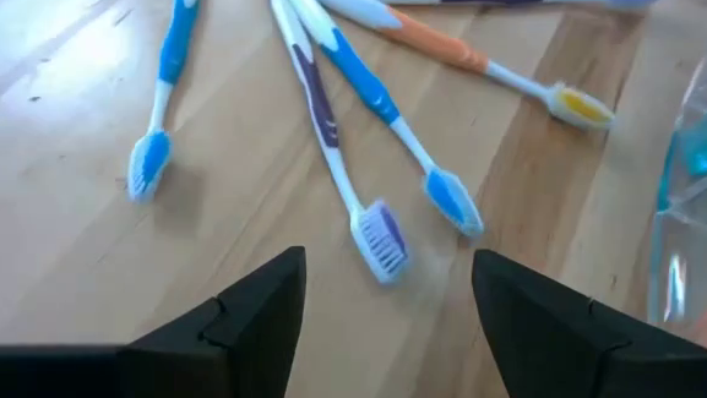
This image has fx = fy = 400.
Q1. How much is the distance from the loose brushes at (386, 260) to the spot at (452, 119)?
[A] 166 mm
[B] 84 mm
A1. B

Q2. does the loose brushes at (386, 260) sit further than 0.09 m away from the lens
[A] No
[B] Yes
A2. B

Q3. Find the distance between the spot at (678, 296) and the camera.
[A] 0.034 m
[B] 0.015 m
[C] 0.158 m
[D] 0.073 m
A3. C

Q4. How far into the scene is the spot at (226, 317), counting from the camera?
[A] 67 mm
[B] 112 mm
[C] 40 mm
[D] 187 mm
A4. A

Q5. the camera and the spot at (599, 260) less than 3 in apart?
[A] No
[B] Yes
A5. A

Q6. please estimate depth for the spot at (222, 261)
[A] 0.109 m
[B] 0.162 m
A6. B

